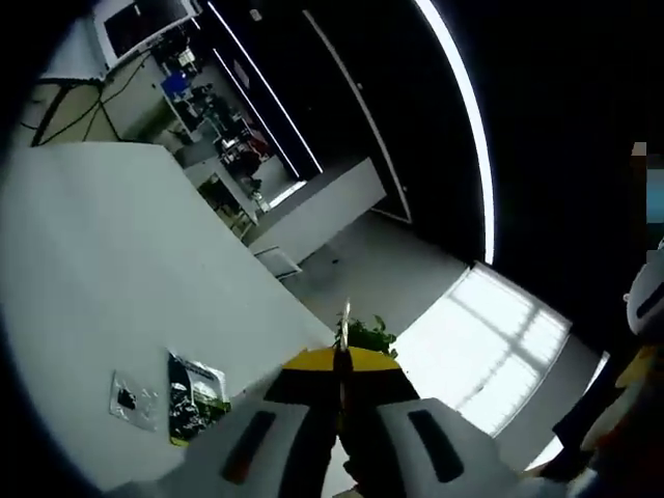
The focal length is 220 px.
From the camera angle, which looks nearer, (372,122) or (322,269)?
(372,122)

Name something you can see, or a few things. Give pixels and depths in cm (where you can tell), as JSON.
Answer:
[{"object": "white table", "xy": [114, 259]}, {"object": "small clear packet", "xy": [133, 398]}, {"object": "small green plant", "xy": [371, 335], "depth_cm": 103.0}]

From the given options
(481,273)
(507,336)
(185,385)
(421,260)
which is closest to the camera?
(185,385)

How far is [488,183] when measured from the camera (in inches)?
60.22

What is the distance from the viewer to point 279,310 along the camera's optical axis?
0.93 m

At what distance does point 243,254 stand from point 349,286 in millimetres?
2464

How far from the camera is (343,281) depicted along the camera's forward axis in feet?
11.30

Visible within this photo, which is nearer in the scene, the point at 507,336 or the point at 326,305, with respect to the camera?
the point at 507,336

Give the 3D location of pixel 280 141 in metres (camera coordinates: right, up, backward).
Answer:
(-1.586, 3.048, -5.593)

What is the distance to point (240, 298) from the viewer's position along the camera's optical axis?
0.65 m

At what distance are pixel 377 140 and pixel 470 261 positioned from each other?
7.154 feet

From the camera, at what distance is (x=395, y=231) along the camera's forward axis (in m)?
3.80

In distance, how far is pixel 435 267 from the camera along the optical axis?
2942 mm

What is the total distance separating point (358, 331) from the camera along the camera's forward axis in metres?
1.06

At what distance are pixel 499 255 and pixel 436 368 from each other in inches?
65.53

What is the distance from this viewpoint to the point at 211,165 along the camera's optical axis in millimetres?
1975

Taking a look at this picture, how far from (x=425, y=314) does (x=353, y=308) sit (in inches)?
40.30

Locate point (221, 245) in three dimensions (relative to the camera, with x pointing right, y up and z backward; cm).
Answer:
(-47.1, 1.3, -81.4)
